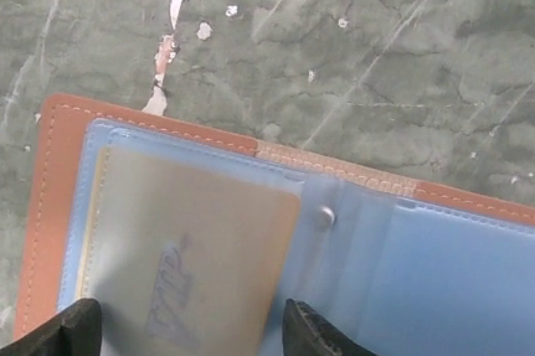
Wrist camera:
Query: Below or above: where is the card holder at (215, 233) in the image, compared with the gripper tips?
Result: Above.
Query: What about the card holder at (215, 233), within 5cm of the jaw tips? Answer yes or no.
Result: Yes.
